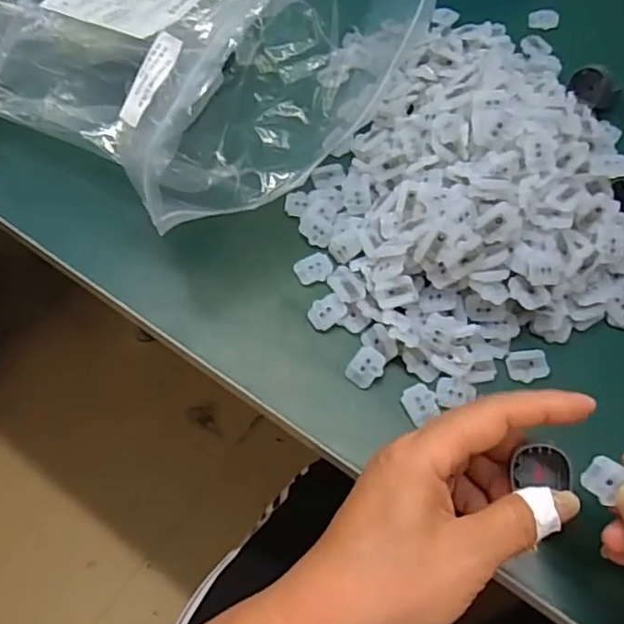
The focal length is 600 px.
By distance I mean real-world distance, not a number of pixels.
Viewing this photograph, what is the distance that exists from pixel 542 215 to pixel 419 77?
6.14 inches

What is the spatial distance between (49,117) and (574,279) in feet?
1.177

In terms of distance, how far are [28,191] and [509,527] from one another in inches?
14.36

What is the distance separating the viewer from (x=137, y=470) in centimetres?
101.1

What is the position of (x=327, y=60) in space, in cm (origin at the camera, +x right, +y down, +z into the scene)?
(1.2, -18.6, 44.1)

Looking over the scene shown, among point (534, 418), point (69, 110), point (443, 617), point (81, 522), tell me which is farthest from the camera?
point (81, 522)

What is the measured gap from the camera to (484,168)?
1.095 ft

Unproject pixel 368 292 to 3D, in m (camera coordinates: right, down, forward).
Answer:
(0.033, -0.011, 0.347)

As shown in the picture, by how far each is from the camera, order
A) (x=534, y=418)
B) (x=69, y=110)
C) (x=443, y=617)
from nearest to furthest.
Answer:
(x=443, y=617), (x=534, y=418), (x=69, y=110)

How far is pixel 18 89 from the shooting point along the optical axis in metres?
0.420

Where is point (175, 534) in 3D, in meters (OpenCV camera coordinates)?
(-0.229, 0.372, 1.005)

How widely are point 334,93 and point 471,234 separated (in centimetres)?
17.7

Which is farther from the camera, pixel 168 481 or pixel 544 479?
pixel 168 481

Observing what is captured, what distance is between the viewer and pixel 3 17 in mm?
397

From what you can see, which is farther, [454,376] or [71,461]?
[71,461]

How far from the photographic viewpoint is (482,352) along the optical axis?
33.5 cm

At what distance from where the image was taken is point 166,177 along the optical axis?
0.392 meters

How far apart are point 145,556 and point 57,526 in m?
0.150

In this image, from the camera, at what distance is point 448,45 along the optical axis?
44.7cm

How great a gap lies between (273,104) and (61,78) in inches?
6.16

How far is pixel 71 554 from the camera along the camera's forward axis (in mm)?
966

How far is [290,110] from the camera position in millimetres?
430

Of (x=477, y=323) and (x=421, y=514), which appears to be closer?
(x=421, y=514)
